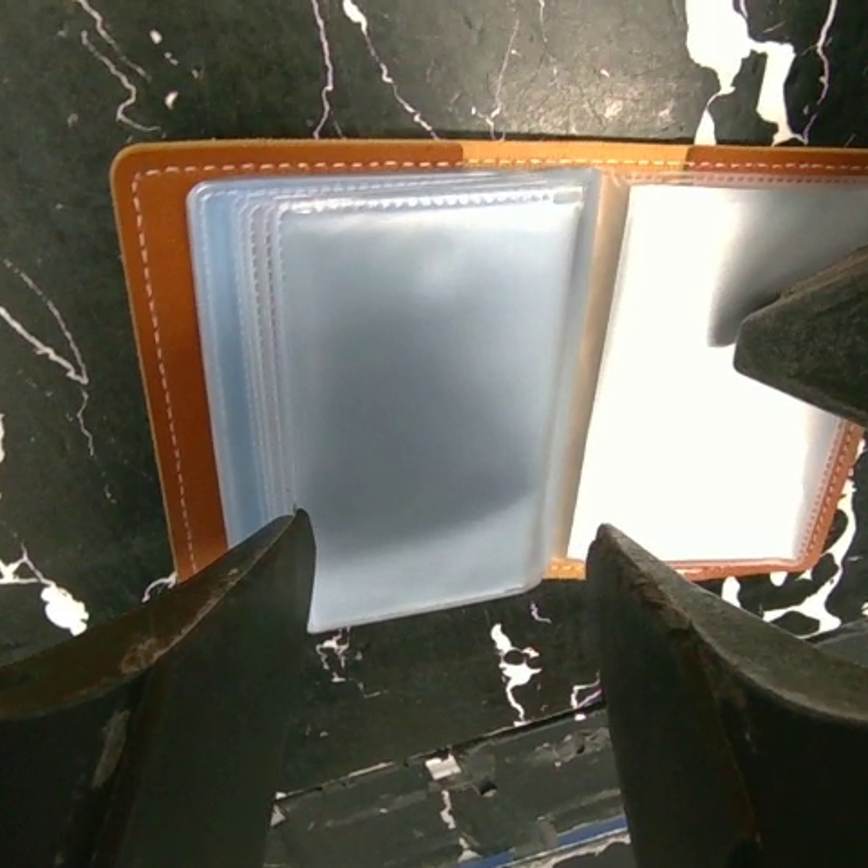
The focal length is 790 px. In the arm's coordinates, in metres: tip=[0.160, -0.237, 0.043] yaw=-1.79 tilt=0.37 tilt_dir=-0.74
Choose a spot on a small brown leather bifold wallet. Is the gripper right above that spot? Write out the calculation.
Small brown leather bifold wallet: at (440, 315)
Spot straight below the gripper: (429, 485)
Error right in the picture ≈ 0.003 m
Error up in the picture ≈ 0.038 m
Picture right, in the arm's axes = (cos(yaw), sin(yaw)) = (cos(-1.79), sin(-1.79)) = (-0.217, -0.976)
Picture up, in the arm's axes = (-sin(yaw), cos(yaw)) = (0.976, -0.217)
Move = error right * picture right + error up * picture up = 0.003 * (-0.217, -0.976) + 0.038 * (0.976, -0.217) = (0.036, -0.011) m
New position = tip + move = (0.160, -0.237) + (0.036, -0.011) = (0.196, -0.248) m
Length of the move = sqrt(0.036^2 + (-0.011)^2) = 0.038 m
Lined up (within 0.02 m)? 0.038 >= 0.02, so no
